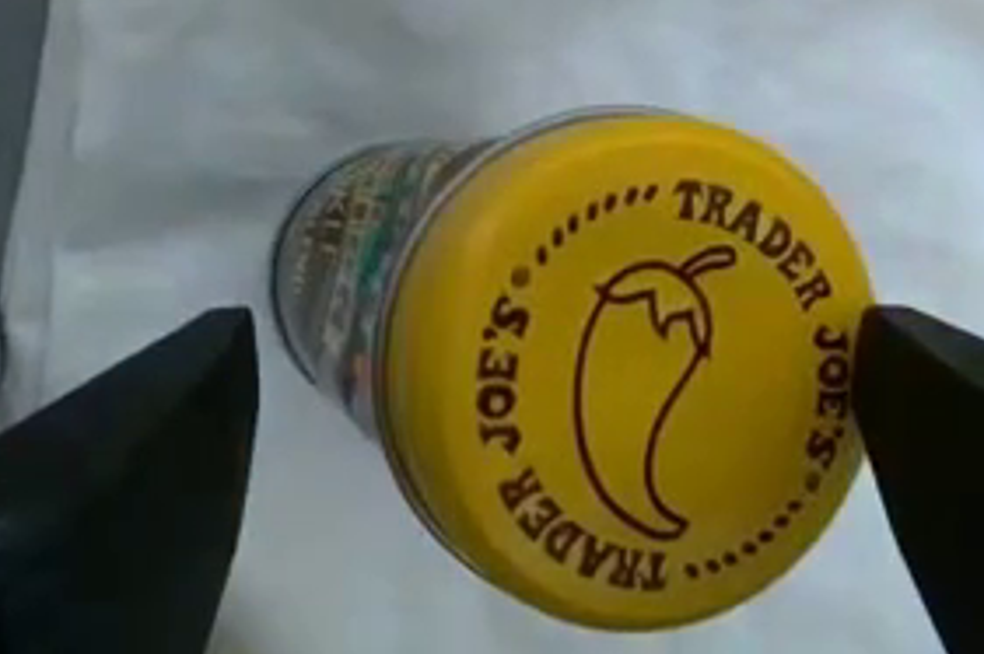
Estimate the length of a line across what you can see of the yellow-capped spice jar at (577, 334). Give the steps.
Real size ~ 4.4 cm
Edge pixels: (543, 123), (626, 631)
Size in pixels = sqrt((626 - 543)**2 + (631 - 123)**2) = 515 px
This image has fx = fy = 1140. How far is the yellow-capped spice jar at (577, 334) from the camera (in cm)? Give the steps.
Distance = focal length * real size / size in pixels = 1140 * 4.4 / 515 = 9.7 cm
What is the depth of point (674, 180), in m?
0.097
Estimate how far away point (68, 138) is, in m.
0.193
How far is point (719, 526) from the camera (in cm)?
9.9
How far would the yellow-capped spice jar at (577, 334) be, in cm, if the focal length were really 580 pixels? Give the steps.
Distance = focal length * real size / size in pixels = 580 * 4.4 / 515 = 5.0 cm
